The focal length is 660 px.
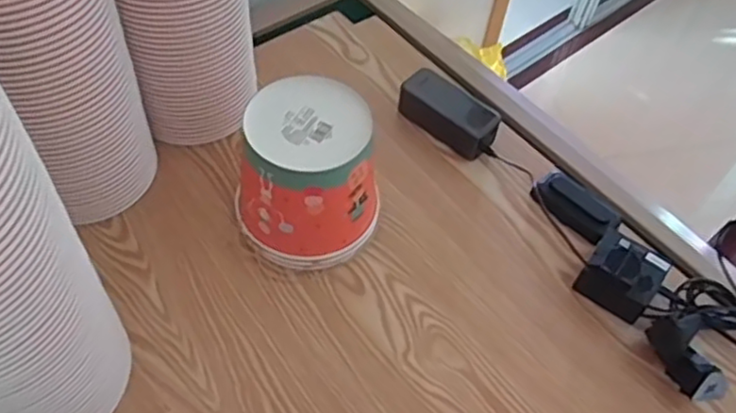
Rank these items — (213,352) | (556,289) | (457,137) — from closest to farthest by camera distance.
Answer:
(213,352), (556,289), (457,137)

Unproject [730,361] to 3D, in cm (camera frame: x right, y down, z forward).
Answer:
(39.1, 16.7, 71.6)

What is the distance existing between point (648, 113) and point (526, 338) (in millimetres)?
1686

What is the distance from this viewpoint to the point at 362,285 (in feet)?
2.397

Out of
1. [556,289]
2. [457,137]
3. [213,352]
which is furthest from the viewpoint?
[457,137]

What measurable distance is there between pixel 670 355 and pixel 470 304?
0.680 ft

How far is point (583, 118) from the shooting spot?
2.158 meters

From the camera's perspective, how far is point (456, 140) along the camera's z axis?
0.846m

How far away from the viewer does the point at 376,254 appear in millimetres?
757

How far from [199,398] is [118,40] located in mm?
368

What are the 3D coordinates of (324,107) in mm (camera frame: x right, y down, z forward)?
(-45, -103, 685)

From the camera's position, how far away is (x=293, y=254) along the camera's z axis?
0.720 m

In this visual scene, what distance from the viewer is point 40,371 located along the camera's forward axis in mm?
497

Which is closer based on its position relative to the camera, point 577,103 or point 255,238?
point 255,238

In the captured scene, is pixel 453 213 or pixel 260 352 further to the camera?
pixel 453 213

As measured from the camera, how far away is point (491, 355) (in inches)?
27.59

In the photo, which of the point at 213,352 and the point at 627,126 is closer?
the point at 213,352

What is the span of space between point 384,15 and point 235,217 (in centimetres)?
42.8

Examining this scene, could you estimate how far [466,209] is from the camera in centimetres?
81.1

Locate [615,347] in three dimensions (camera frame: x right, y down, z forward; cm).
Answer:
(26.8, 15.2, 71.8)

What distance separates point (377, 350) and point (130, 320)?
0.847ft

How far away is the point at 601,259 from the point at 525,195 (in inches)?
5.47

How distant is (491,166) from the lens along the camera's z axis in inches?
33.21
